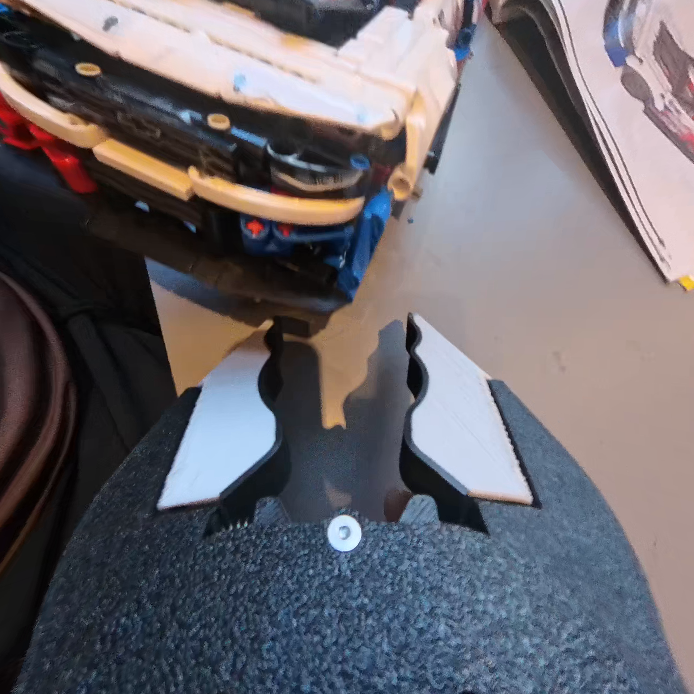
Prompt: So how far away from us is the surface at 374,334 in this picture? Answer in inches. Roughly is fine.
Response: Looks like 6 inches.

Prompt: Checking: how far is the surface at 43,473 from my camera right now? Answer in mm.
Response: Somewhere near 186 millimetres.

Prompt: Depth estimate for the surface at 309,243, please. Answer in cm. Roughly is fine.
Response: The camera is 9 centimetres from the surface at 309,243.

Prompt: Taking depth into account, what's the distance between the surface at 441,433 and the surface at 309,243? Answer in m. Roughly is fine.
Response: My estimate is 0.07 metres.

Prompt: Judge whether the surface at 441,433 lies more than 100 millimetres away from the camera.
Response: nope

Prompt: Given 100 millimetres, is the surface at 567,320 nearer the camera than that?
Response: nope

